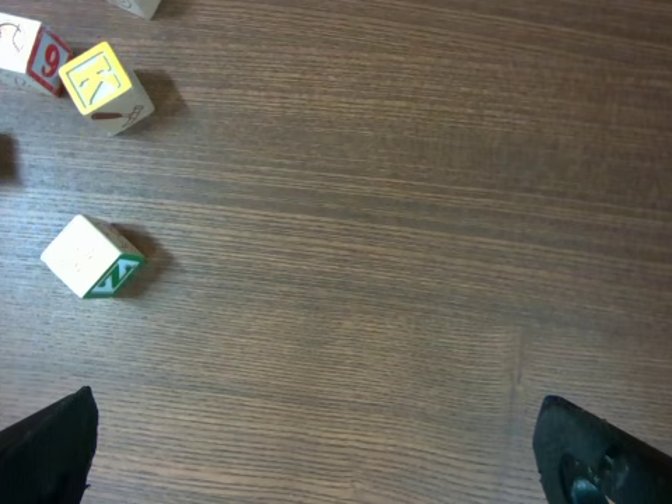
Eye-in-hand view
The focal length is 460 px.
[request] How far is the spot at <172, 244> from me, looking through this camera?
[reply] Estimated at 244 mm.
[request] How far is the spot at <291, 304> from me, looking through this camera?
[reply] Estimated at 242 mm.
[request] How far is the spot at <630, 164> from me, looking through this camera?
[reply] Estimated at 251 mm.
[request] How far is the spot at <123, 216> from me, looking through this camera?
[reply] Estimated at 245 mm.
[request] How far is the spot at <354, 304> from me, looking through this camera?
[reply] Estimated at 242 mm.
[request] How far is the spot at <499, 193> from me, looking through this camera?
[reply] Estimated at 249 mm.
